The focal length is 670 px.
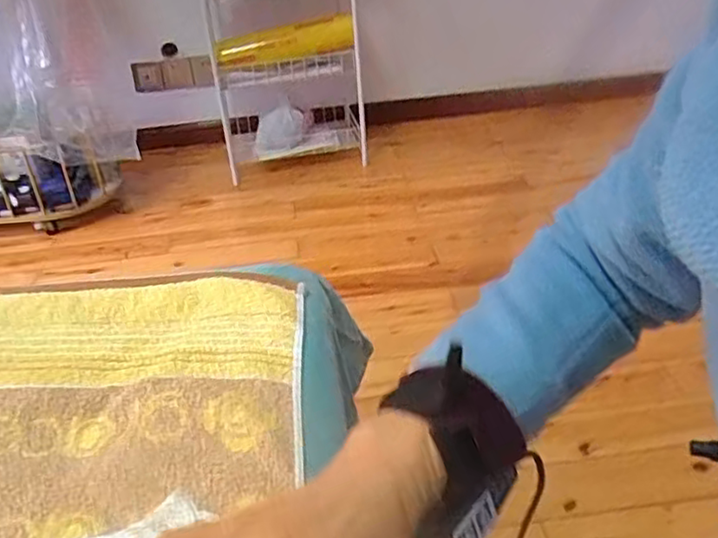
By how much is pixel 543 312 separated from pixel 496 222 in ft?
4.320

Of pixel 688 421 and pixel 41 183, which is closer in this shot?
pixel 688 421

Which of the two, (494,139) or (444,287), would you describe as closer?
(444,287)

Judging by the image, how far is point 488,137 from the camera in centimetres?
189.6

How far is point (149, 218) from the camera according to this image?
1712mm

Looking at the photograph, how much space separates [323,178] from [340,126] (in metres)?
0.241

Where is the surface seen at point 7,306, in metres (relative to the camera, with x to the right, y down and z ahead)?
(-0.310, 0.033, 0.583)

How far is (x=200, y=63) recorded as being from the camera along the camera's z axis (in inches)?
77.02

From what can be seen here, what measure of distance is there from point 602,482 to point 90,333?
2.498 feet

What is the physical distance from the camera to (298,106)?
1.836 m

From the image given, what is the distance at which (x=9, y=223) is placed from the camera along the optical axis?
162.6 centimetres

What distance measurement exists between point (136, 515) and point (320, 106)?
160.7 cm

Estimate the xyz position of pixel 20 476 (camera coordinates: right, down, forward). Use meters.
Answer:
(-0.222, 0.136, 0.435)

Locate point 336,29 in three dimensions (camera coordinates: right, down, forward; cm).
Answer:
(-5.7, -59.9, 165.6)

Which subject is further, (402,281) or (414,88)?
(414,88)

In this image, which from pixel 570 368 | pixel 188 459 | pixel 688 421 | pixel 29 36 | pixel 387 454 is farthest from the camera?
pixel 29 36

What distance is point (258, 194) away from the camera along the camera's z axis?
5.791ft

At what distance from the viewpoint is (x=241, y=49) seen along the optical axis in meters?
1.627

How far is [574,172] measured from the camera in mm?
1817

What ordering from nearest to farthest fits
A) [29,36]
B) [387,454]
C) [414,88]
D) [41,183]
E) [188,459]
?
[387,454], [188,459], [29,36], [41,183], [414,88]

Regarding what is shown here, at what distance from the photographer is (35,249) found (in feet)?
5.271

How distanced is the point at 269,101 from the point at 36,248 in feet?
2.280

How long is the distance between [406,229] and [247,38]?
24.02 inches
